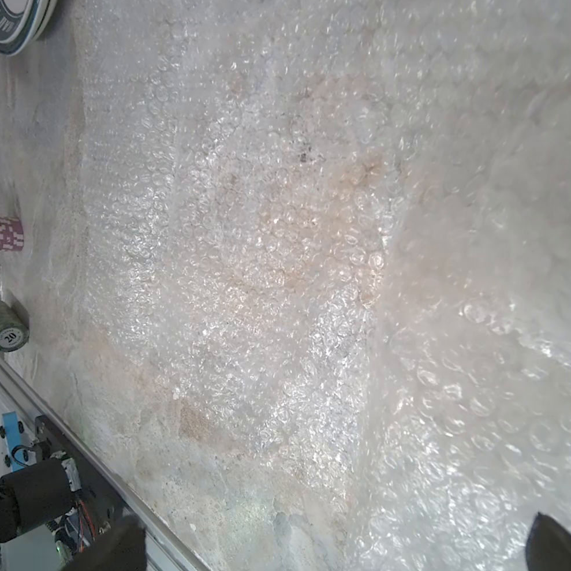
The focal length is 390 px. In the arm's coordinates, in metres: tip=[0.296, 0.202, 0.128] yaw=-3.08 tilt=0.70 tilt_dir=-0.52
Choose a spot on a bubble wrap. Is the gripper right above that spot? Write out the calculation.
Bubble wrap: pixel (454, 245)
Spot straight below the gripper: (470, 395)
Offset right in the picture ≈ -0.010 m
Offset up in the picture ≈ 0.066 m
Picture right, in the arm's axes = (cos(yaw), sin(yaw)) = (cos(-3.08), sin(-3.08)) = (-0.998, -0.062)
Picture up, in the arm's axes = (-sin(yaw), cos(yaw)) = (0.062, -0.998)
Move = offset right * picture right + offset up * picture up = -0.010 * (-0.998, -0.062) + 0.066 * (0.062, -0.998) = (0.014, -0.065) m
New position = tip + move = (0.296, 0.202) + (0.014, -0.065) = (0.310, 0.137) m
Distance to move = sqrt(0.014^2 + (-0.065)^2) = 0.066 m
Lined up (within 0.02 m)? 0.066 >= 0.02, so no
